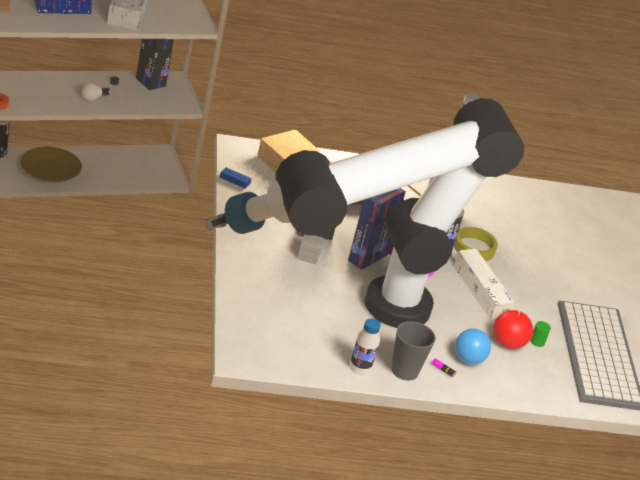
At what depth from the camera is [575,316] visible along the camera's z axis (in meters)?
3.152

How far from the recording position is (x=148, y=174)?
4918 mm

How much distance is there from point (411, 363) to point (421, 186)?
2.245 ft

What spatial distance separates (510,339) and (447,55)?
3.138 m

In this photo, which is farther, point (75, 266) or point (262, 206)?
point (75, 266)

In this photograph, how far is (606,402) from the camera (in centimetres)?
295.4

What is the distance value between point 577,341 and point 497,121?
0.533 metres

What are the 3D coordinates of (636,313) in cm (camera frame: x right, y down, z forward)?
(66.5, 15.5, 322.7)

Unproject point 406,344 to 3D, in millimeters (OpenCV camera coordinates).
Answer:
(160, 194, 2844)

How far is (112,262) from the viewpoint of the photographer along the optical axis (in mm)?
4545

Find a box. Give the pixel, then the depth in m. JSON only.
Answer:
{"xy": [373, 229], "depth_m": 3.099}

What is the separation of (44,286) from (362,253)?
60.45 inches

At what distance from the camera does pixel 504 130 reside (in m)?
2.794

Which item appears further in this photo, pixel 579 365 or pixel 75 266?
pixel 75 266

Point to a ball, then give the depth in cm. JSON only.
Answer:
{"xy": [473, 346], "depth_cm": 293.5}

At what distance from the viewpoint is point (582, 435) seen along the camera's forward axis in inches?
170.86

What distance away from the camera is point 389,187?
2.721m

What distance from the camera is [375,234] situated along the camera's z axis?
3.119m

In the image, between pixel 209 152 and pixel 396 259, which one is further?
pixel 209 152
